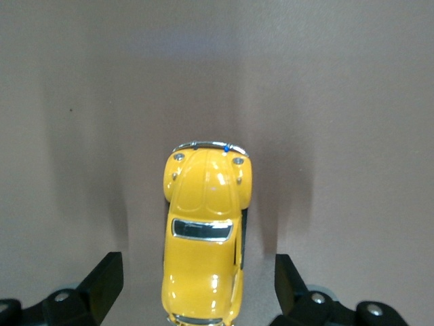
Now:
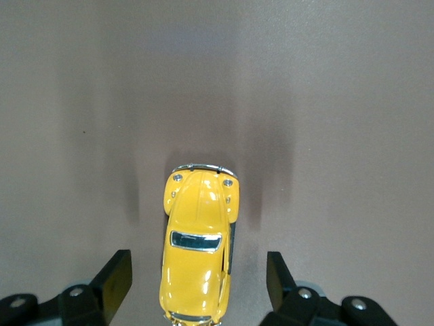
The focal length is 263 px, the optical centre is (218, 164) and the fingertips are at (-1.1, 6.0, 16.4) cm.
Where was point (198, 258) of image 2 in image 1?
[205, 250]
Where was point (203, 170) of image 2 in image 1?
[208, 149]
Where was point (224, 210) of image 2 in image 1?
[235, 194]
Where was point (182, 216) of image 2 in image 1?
[185, 202]
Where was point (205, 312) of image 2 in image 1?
[214, 313]
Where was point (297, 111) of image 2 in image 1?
[316, 77]
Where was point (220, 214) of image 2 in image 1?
[230, 198]
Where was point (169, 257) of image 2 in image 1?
[172, 249]
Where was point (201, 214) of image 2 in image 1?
[208, 198]
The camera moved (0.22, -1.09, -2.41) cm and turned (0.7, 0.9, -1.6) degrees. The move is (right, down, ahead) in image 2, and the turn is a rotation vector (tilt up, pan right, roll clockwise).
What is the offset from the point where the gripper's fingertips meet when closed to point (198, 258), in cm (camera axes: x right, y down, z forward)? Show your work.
Match in image 1: (205, 250)
Lens distortion: small
With the camera's turn undone = (205, 250) rotated by (-0.7, -0.9, 1.6) degrees = (198, 253)
Shift in y = 253 - 258 = -5 px, too small to triangulate
Depth by eye ~ 14.9 cm
Right of the camera = (x - centre x) * depth / focal length = (198 - 218) * 14.9 / 263 = -1.1 cm
Down from the camera = (y - centre y) * depth / focal length = (258 - 164) * 14.9 / 263 = 5.3 cm
Offset = (right, down, depth) - fingertips = (-1.1, 5.3, 14.9) - (-1.1, 6.0, 16.4) = (0.0, -0.7, -1.5) cm
Would the fingertips close on that exact spot? yes
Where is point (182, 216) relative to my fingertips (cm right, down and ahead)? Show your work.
Match in image 1: (185, 202)
Lens distortion: small
With the camera's turn undone = (185, 202) rotated by (-0.7, -0.9, 1.6) degrees = (180, 204)
Shift in y = 204 - 216 = -12 px
Pixels from centre = 204 - 164 = 40 px
Depth = (focal length * move down - pixels from centre * move ahead) / shift = (263 * (-1.09) - 40 * (-2.41)) / (-12) = (-286.67 - (-96.4)) / (-12) = -190.27 / (-12) = 15.9 cm
Right of the camera = (x - centre x) * depth / focal length = (182 - 218) * 15.9 / 263 = -2.2 cm
Down from the camera = (y - centre y) * depth / focal length = (216 - 164) * 15.9 / 263 = 3.1 cm
Offset = (right, down, depth) - fingertips = (-2.2, 3.1, 15.9) - (-1.1, 6.0, 16.4) = (-1.1, -2.9, -0.5) cm
Would the fingertips close on that exact spot? no
